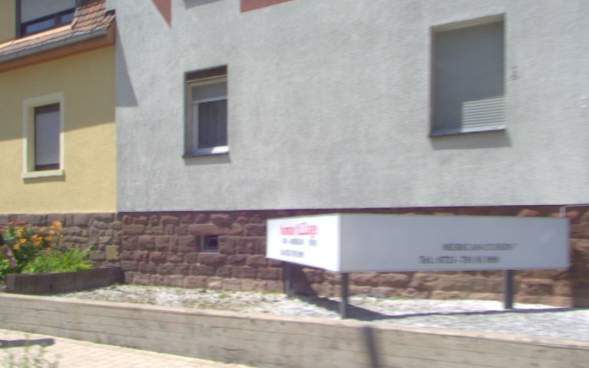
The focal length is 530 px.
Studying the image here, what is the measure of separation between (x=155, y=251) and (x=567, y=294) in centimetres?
667

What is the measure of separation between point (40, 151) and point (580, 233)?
10.6 m

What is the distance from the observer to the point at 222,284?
29.7 ft

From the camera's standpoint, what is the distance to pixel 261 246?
8770 millimetres

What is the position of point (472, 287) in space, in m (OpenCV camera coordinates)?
(2.37, 1.35, 7.27)

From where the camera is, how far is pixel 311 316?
243 inches

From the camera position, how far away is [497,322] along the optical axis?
5.71 meters

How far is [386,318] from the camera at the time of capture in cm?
589

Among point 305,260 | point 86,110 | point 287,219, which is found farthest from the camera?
point 86,110

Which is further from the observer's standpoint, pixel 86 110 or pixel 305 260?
pixel 86 110

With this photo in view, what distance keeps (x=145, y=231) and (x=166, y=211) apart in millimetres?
635

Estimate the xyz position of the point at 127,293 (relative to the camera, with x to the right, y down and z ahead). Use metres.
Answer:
(-2.85, 1.78, 8.80)

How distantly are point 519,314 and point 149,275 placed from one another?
6382mm

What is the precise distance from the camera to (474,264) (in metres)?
6.20

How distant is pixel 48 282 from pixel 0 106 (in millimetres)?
5778

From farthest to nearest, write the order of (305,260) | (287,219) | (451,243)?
(287,219) > (305,260) > (451,243)

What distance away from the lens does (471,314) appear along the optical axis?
6.17m

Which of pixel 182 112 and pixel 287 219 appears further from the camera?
pixel 182 112

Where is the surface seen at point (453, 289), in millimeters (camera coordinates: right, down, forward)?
(2152, 1387, 7365)

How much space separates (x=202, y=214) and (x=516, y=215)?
16.4ft

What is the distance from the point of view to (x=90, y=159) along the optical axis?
35.2ft

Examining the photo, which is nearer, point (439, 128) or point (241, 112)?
point (439, 128)

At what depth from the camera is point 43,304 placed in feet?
23.0
